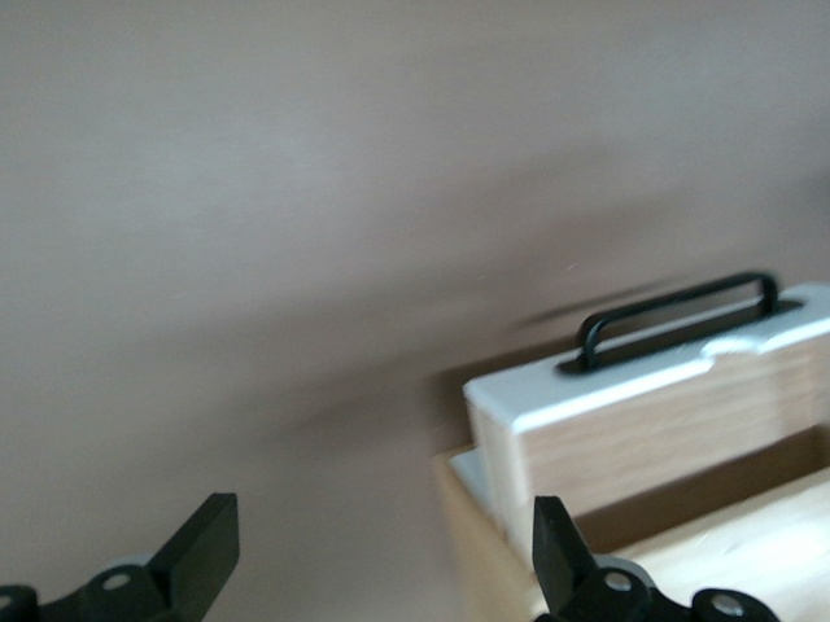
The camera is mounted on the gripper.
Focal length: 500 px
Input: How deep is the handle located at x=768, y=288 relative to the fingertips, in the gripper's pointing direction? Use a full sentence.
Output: The fingertips would draw level with the handle located at x=768, y=288 after a forward move of 206 mm.
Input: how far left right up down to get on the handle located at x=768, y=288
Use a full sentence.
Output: Pointing the fingers straight at the handle located at x=768, y=288 calls for a shift of 265 mm to the right and 65 mm up.
